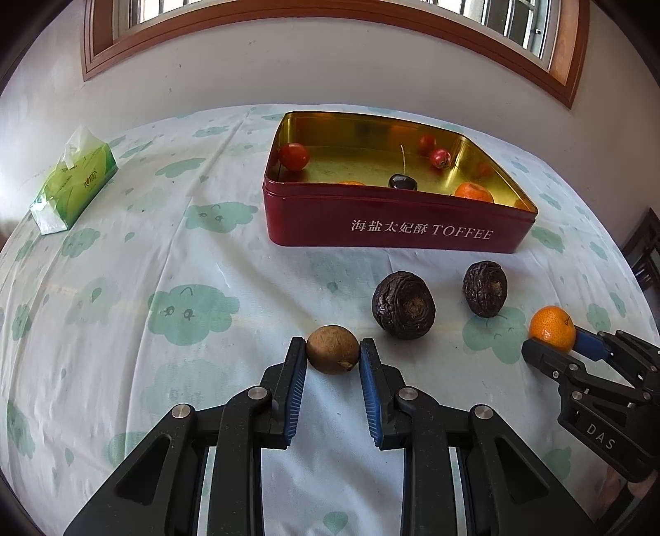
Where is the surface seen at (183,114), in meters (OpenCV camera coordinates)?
(-0.397, -0.441, 0.484)

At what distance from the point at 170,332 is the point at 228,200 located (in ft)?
0.434

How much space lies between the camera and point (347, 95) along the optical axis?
1.655ft

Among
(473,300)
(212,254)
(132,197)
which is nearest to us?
(473,300)

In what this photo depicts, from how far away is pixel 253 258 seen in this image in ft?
0.561

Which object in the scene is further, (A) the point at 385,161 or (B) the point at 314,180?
(A) the point at 385,161

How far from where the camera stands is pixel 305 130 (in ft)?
0.870

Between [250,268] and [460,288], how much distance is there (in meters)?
0.150

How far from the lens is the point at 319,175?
243 mm

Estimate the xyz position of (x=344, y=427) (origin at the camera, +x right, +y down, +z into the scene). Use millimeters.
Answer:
(6, 73, 109)

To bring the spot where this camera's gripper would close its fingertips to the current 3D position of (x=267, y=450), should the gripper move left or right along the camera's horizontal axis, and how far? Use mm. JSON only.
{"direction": "left", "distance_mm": 31}

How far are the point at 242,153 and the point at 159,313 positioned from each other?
0.728ft

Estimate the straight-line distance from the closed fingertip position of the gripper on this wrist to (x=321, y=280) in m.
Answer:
0.048

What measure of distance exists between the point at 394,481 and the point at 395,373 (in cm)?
6.2

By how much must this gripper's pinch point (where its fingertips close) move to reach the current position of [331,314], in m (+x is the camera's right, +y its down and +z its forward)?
(0.000, -0.014, 0.019)

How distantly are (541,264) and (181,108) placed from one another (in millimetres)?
806

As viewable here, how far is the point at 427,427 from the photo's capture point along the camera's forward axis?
0.198 ft

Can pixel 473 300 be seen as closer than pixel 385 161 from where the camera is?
Yes

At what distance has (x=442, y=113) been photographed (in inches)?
20.83

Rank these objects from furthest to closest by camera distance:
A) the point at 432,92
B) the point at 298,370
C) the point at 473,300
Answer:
1. the point at 432,92
2. the point at 473,300
3. the point at 298,370

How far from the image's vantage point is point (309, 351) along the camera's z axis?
4.53 inches

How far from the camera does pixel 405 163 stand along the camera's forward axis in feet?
0.930

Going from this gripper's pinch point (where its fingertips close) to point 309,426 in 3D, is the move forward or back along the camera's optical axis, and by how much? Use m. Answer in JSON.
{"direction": "back", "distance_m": 0.022}

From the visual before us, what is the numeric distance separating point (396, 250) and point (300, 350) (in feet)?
0.374

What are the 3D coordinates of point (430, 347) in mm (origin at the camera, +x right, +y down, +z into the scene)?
(59, 41, 140)

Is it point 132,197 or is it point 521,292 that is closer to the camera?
point 521,292

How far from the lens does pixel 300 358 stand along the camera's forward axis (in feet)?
0.344
